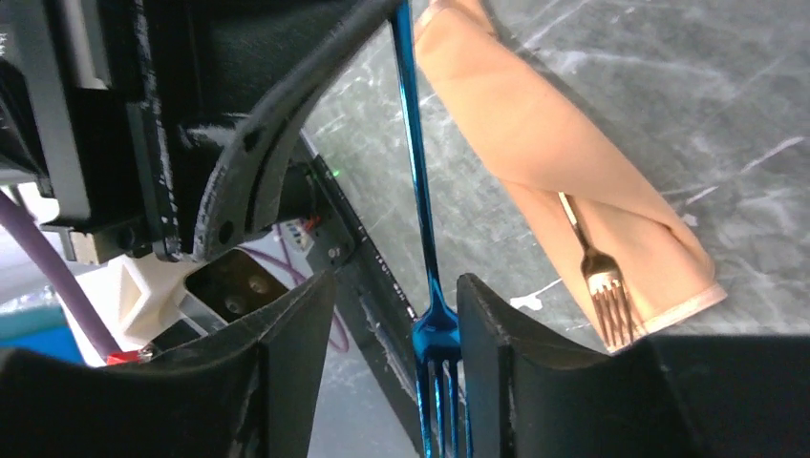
<question>If fog creeps into the image from the top edge, which of the gold fork at pixel <600, 269> or the blue fork at pixel <436, 339> is swallowed first?</question>
<answer>the gold fork</answer>
<question>First claim: the gold fork at pixel <600, 269> is nearer the camera than the blue fork at pixel <436, 339>. Second claim: the blue fork at pixel <436, 339> is nearer the camera than the gold fork at pixel <600, 269>. Which is true, the first claim or the second claim?</question>
<answer>the second claim</answer>
<question>Taking error as where the robot ended minus where it should be, in image x increasing rightward: if it should be at the gold fork at pixel <600, 269> but ended at the blue fork at pixel <436, 339>, is the error positive or negative?</question>
<answer>negative</answer>
<question>If the gold fork at pixel <600, 269>'s image x-coordinate (increasing rightward) were mistakenly reported using the blue fork at pixel <436, 339>'s, would the value be too large or too small?</question>
<answer>too small</answer>
<question>To tow the napkin at pixel <541, 147> further from the centre of the photo, which side of it should the rope be tied to, right or left?</question>
<answer>right</answer>
